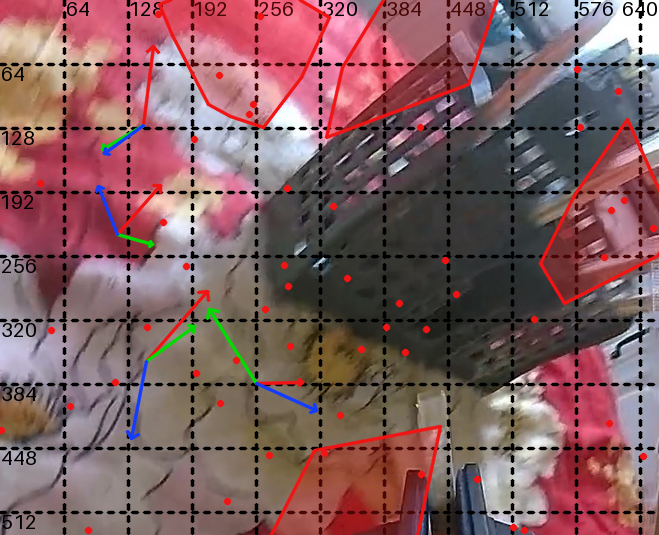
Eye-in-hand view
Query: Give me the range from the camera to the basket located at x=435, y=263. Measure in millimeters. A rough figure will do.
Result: 226 millimeters
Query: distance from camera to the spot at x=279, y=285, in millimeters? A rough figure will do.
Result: 226 millimeters
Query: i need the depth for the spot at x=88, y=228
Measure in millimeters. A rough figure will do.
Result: 172 millimeters
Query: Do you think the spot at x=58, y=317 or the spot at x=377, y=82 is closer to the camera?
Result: the spot at x=58, y=317
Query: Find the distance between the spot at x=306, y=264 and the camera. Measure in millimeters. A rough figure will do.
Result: 219 millimeters
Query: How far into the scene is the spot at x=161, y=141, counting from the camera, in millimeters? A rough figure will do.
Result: 228 millimeters
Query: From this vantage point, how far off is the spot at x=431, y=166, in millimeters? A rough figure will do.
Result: 184 millimeters
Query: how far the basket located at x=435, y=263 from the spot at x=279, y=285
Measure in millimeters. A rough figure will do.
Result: 67 millimeters
